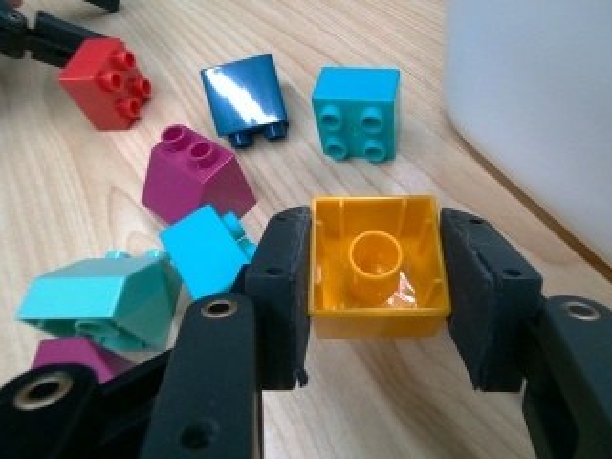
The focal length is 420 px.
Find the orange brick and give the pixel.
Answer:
[375,266]

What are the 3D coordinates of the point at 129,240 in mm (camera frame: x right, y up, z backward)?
(-73, -4, -178)

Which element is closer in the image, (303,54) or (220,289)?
(220,289)

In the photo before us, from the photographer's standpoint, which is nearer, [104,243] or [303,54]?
[104,243]

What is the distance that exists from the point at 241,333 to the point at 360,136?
11.8 centimetres

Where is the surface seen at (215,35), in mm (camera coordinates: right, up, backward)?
(-54, 117, -255)

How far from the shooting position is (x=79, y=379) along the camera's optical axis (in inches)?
2.39

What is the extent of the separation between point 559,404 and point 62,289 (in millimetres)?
133

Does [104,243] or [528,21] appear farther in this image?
[104,243]

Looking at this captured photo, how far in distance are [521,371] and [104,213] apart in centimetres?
17.6

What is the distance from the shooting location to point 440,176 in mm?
164

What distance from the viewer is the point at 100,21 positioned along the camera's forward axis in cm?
29.0

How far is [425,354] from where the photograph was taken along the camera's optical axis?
0.128 m

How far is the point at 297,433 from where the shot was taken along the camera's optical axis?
0.124m

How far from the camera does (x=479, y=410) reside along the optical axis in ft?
0.381

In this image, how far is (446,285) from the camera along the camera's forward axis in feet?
0.304

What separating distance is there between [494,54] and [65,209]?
0.186 metres

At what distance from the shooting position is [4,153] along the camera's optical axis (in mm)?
228
